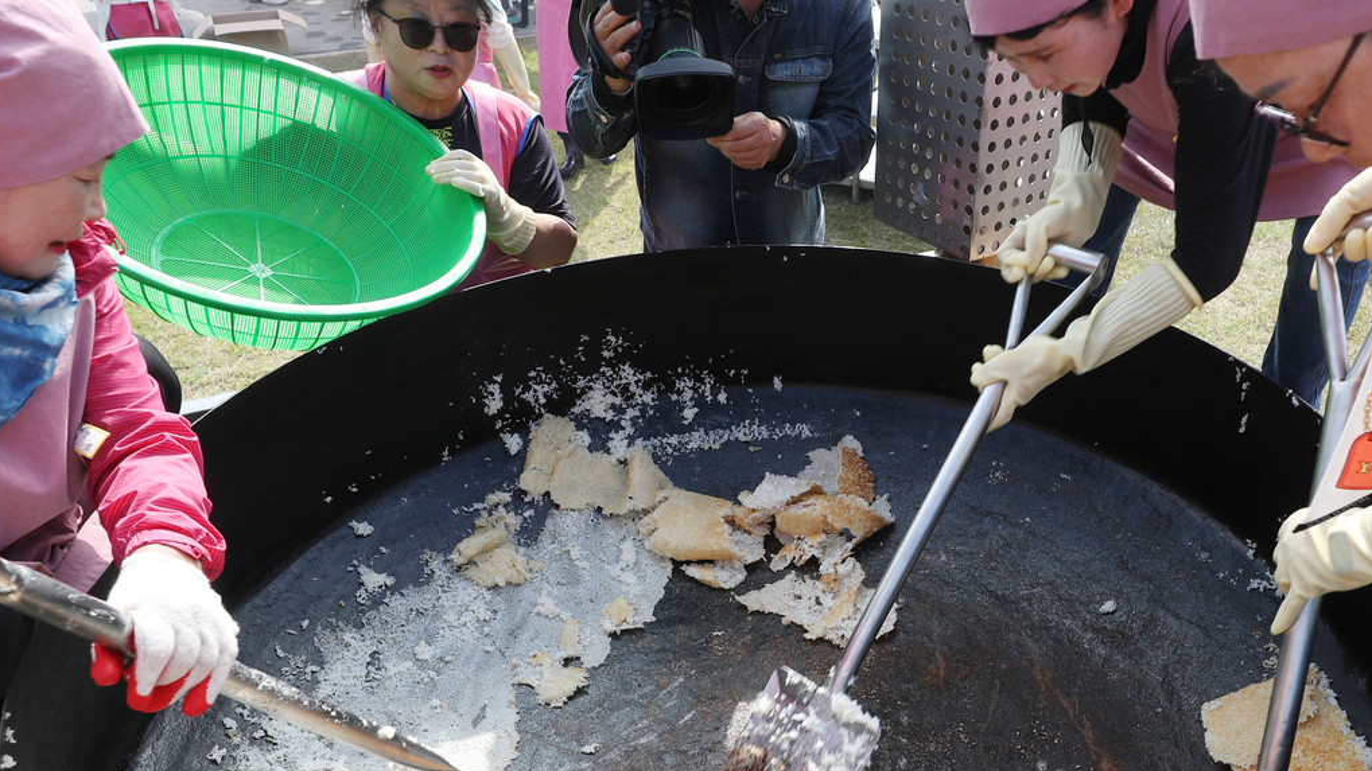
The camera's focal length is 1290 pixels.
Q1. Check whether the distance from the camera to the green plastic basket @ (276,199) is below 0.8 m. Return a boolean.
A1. False

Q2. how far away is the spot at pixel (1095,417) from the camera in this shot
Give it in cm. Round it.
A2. 175

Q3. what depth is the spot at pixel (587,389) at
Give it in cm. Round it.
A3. 183

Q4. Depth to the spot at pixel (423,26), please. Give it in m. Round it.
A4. 1.69

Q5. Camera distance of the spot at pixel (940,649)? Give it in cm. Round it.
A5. 156

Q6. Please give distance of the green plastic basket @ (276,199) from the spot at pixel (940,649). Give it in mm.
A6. 1158

